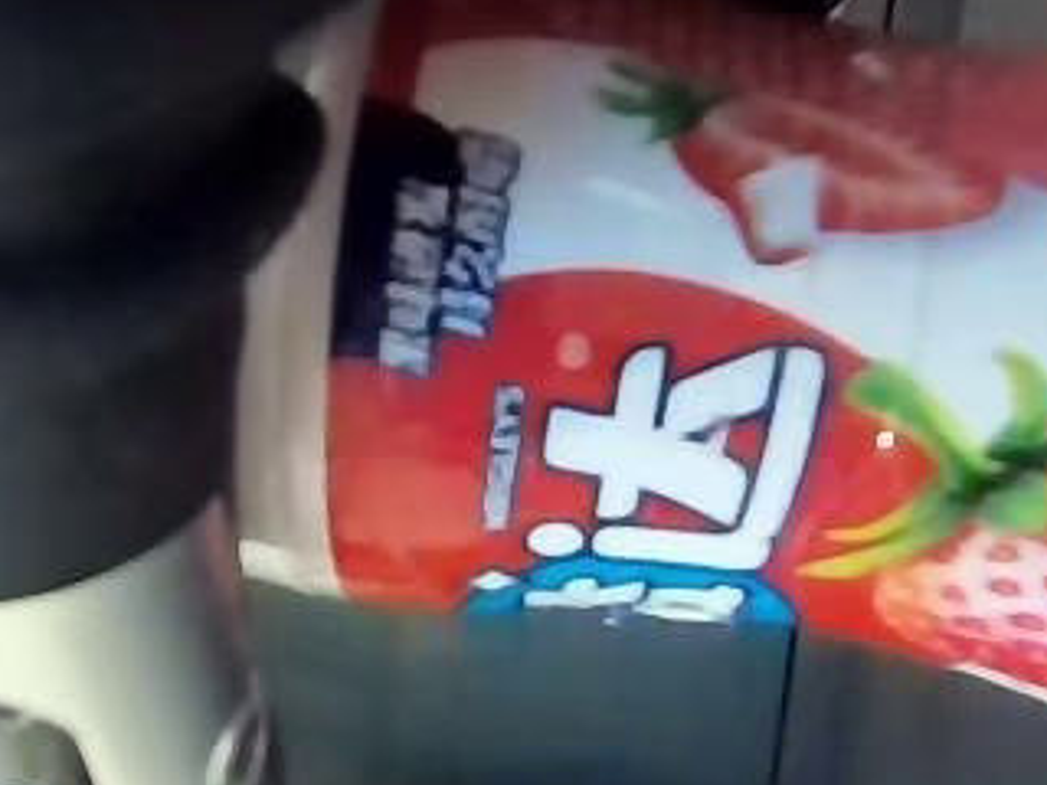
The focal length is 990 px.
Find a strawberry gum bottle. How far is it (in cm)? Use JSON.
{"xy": [1038, 374], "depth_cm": 7.3}
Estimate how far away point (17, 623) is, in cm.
6.8
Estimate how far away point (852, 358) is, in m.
0.074
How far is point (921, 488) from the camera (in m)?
0.076
